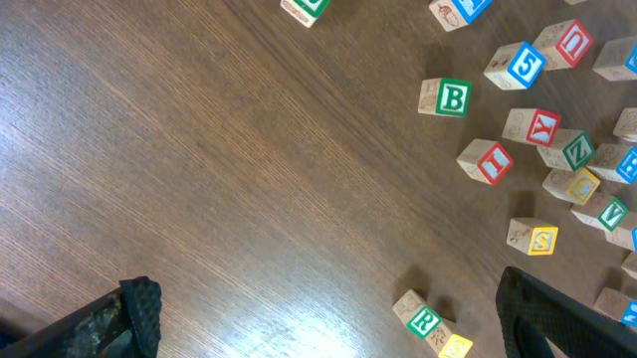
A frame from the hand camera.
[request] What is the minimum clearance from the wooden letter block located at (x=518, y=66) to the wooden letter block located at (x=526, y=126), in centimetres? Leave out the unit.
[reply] 2.1
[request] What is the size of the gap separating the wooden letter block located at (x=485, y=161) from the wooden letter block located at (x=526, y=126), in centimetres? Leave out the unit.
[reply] 1.9
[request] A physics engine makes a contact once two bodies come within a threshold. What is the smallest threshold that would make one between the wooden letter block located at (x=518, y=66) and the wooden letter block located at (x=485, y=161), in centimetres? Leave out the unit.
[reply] 4.9
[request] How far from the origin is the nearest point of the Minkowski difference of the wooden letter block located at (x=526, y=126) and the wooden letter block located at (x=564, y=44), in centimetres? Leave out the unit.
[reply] 4.0
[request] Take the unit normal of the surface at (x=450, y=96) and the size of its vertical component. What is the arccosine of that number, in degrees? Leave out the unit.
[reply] 1
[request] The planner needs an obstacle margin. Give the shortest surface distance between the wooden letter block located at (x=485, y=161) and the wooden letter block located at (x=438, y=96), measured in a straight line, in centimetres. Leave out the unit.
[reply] 3.9
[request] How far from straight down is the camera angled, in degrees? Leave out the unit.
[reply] 17
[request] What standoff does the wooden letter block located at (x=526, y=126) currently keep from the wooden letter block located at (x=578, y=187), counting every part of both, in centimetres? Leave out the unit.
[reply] 5.1
